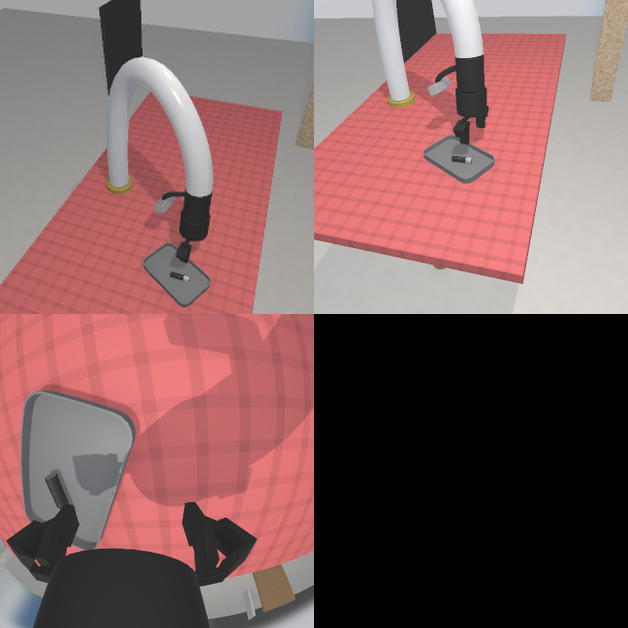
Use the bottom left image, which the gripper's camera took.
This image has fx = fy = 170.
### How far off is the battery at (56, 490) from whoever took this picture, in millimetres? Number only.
141

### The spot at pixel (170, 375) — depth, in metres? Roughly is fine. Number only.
0.11

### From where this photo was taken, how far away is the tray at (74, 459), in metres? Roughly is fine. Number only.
0.14

